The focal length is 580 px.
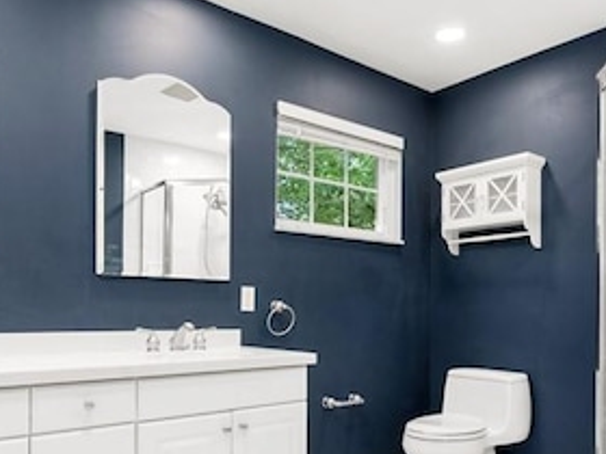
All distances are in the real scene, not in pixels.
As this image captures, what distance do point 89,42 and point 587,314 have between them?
2599 millimetres

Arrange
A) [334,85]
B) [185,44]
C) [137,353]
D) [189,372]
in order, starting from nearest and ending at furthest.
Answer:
[189,372] < [137,353] < [185,44] < [334,85]

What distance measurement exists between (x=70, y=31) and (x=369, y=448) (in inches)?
98.6

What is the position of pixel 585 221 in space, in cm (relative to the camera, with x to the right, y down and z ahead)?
(144, -1, 296)

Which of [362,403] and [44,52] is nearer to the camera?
[44,52]

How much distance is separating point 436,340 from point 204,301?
1626mm

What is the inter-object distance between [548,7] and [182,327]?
2.24 m

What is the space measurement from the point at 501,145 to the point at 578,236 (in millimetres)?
733

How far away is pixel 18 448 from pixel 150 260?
1.05 meters

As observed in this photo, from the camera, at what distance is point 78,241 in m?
2.36

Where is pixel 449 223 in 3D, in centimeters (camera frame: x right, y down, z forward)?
(85, 0, 341)

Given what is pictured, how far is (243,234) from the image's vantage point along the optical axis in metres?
2.87

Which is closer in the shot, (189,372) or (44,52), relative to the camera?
(189,372)

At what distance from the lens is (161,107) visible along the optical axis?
266 cm

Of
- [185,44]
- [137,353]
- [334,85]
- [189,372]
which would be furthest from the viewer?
[334,85]

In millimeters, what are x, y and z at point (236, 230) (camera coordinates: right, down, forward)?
(-313, 35, 2850)

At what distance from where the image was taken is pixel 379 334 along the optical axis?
3.37 m

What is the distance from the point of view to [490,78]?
3.55 m

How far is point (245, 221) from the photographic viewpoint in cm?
289

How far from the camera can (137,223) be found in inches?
98.5

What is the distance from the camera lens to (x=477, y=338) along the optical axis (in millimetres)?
3343

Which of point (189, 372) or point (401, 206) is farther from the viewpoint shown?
point (401, 206)

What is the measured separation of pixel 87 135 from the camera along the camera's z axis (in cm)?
245
